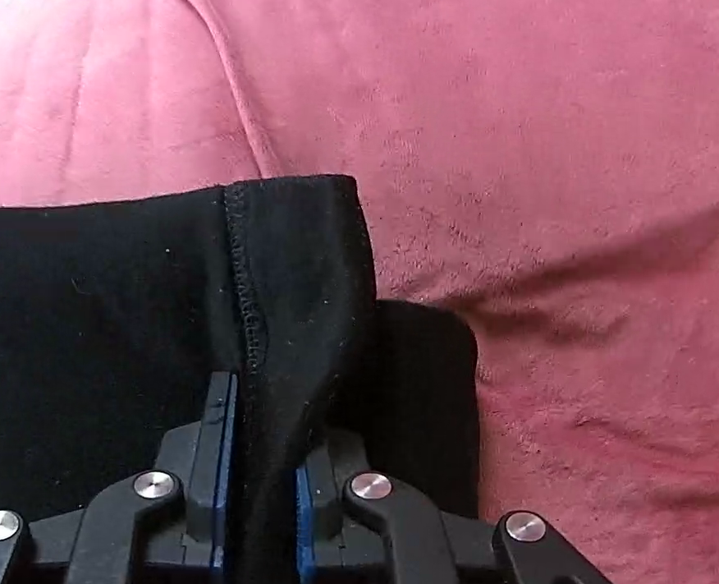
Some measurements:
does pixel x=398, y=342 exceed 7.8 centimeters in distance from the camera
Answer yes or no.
yes
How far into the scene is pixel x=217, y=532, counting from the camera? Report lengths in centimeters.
approx. 6.6 centimeters
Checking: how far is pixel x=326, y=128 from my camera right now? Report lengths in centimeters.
approx. 18.8 centimeters
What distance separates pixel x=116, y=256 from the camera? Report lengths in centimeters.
approx. 11.9 centimeters
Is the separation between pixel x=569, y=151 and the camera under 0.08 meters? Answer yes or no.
no
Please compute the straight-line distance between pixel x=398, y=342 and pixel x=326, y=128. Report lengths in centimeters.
approx. 10.4 centimeters
